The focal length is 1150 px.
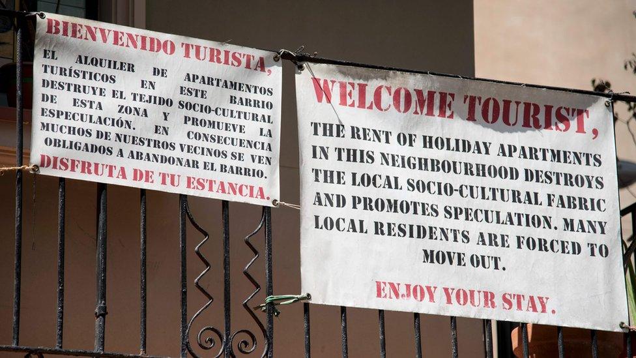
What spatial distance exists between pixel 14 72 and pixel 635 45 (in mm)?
7785

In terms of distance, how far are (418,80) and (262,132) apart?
846mm

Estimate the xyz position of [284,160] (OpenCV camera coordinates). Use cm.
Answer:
(-20, -11, 689)

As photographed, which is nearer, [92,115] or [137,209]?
[92,115]

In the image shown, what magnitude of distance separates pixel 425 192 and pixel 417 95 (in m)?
0.50

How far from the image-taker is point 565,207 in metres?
5.66

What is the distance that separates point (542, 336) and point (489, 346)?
2.34 feet

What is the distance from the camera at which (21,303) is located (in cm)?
600

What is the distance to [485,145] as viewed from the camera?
5672 mm

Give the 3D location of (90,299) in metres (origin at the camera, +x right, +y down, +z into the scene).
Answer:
(-1.21, 0.64, 6.16)

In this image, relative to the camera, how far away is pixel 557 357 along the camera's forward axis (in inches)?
240

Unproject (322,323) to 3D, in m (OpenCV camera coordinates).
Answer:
(0.03, 0.84, 6.74)

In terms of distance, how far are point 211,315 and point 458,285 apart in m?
1.63

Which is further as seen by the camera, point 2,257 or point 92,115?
point 2,257

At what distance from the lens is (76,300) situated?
20.1 ft

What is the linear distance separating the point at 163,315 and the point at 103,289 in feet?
4.41

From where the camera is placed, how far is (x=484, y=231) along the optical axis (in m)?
5.50

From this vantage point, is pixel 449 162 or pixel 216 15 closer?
pixel 449 162

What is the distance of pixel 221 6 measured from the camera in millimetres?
7008

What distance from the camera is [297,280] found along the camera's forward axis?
679 centimetres

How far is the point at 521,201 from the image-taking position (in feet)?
18.4
